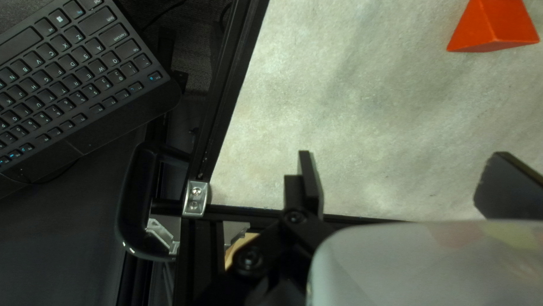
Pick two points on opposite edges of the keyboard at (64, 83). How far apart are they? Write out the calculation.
Real size ≈ 18.0 cm
Edges: (30, 16), (97, 146)
Size in pixels = √((97 - 30)² + (146 - 16)²) = 146 px
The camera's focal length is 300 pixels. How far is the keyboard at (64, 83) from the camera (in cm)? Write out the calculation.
Distance from the camera = focal length · real size / size in pixels = 300 · 18.0 / 146 = 37.0 cm
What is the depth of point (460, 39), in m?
0.23
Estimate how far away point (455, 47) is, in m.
0.23
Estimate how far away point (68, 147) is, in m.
0.43
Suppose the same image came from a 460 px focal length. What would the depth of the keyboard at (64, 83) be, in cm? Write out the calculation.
Distance from the camera = focal length · real size / size in pixels = 460 · 18.0 / 146 = 56.7 cm
